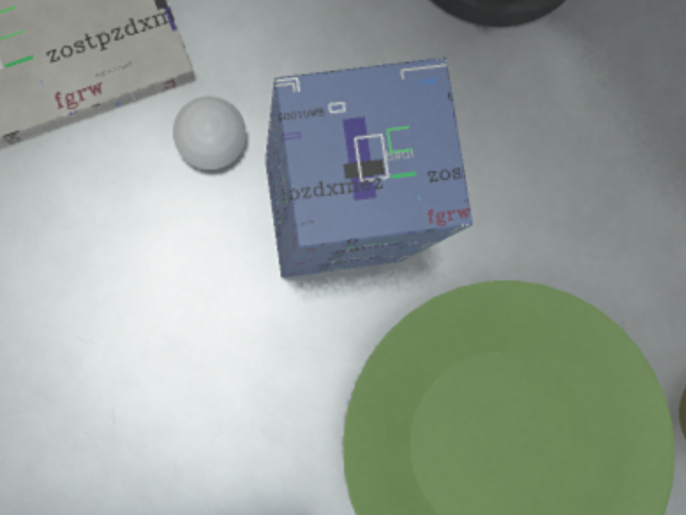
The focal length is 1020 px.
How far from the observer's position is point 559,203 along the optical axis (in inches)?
24.83

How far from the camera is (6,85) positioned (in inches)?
22.88

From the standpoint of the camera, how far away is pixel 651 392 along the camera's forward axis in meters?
0.603

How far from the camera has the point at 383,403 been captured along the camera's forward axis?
1.957 feet

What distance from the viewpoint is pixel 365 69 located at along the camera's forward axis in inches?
16.66

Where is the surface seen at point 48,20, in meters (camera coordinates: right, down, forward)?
(-0.172, -0.138, 0.586)

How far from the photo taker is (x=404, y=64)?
0.425 metres

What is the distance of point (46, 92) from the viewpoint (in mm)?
583

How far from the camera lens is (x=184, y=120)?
1.887ft
